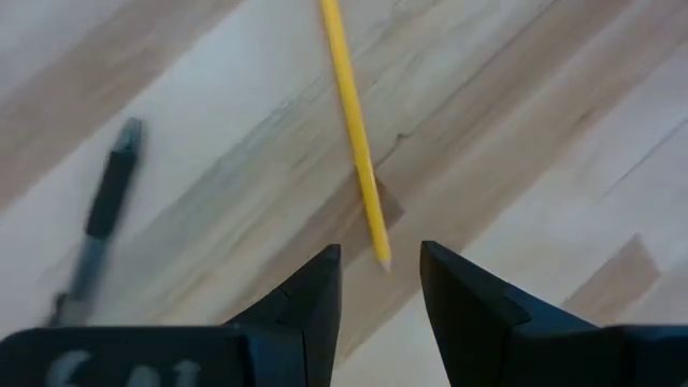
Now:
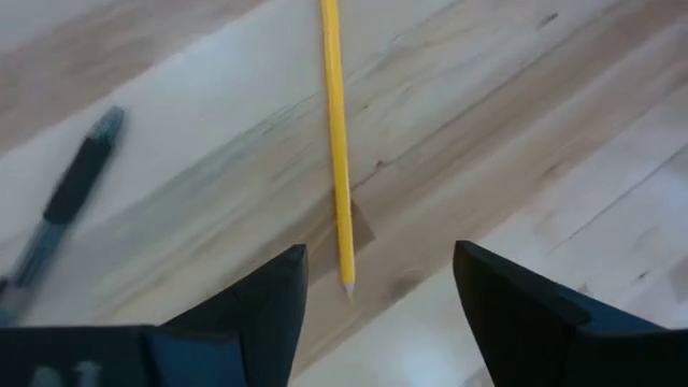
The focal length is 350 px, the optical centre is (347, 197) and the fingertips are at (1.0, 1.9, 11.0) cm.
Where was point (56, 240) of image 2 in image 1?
[100, 253]
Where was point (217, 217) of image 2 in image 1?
[247, 211]
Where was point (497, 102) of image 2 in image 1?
[513, 55]
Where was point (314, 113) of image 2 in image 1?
[325, 94]
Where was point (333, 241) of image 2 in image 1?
[363, 221]
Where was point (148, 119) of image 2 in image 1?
[166, 126]
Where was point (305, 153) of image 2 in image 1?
[323, 136]
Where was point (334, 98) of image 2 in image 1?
[343, 76]
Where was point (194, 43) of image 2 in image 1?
[197, 43]
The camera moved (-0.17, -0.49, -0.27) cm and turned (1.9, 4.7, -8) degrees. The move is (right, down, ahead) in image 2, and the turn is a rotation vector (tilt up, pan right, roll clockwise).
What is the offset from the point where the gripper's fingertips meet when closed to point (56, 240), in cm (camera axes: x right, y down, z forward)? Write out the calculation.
In image 1: (100, 253)
Lens distortion: small
With the camera's turn undone = (100, 253) rotated by (-1.9, -4.7, 8) degrees = (46, 229)
Shift in y = 229 − 240 = -11 px
Pixels from centre = 229 − 197 = 32 px
Depth = (focal length × move down − pixels from centre × move ahead) / shift = (350 × (-0.49) − 32 × (-0.27)) / (-11) = (-171.5 − (-8.64)) / (-11) = -162.86 / (-11) = 14.8 cm
Right of the camera ≈ -12.5 cm
Down from the camera ≈ 1.9 cm
From the fingertips = (right, down, depth) − fingertips = (-12.5, 1.9, 14.8) − (1.0, 1.9, 11.0) = (-13.5, 0.0, 3.8) cm
Would closing now pinch that exact spot? no
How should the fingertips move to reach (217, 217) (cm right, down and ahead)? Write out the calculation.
In image 1: (247, 211)
Lens distortion: small
With the camera's turn undone = (247, 211) rotated by (-1.9, -4.7, 8) degrees = (213, 207)
Shift in y = 207 − 217 = -10 px
Pixels from centre = 207 − 197 = 10 px
Depth = (focal length × move down − pixels from centre × move ahead) / shift = (350 × (-0.49) − 10 × (-0.27)) / (-10) = (-171.5 − (-2.7)) / (-10) = -168.8 / (-10) = 16.9 cm
Right of the camera = (x − centre x) × depth / focal length = (217 − 347) × 16.9 / 350 = -6.3 cm
Down from the camera = (y − centre y) × depth / focal length = (217 − 197) × 16.9 / 350 = 1.0 cm
From the fingertips = (right, down, depth) − fingertips = (-6.3, 1.0, 16.9) − (1.0, 1.9, 11.0) = (-7.3, -0.9, 5.9) cm
Would closing now pinch that exact spot? no
